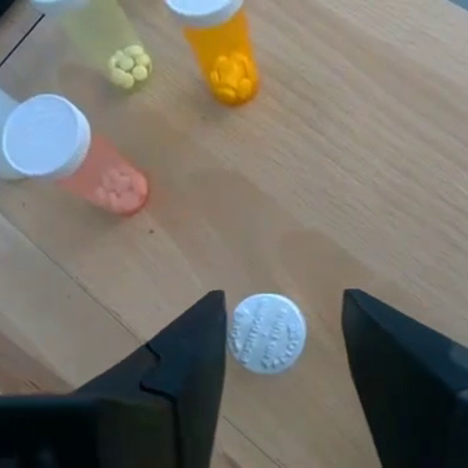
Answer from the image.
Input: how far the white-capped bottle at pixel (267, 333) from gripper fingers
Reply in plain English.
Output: Straight-line range from the fingertips to the white-capped bottle at pixel (267, 333): 0.4 in.
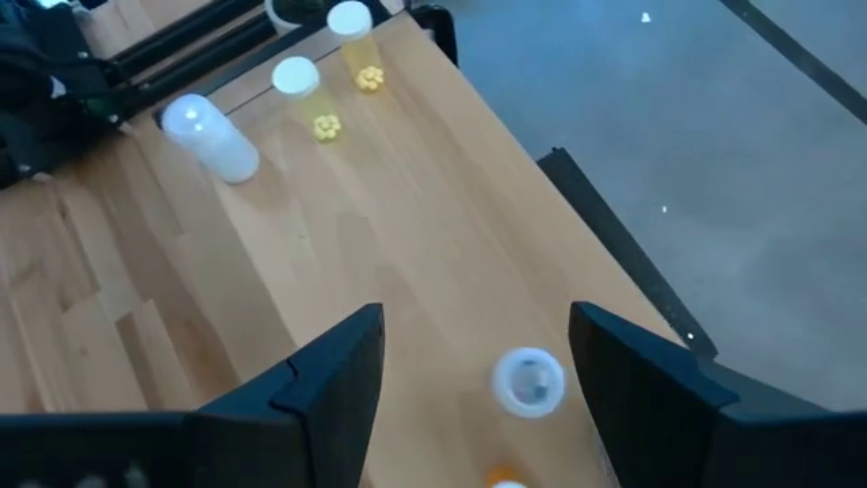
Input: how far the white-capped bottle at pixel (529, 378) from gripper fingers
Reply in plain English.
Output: Straight-line range from the fingertips to the white-capped bottle at pixel (529, 378): 4.3 in.
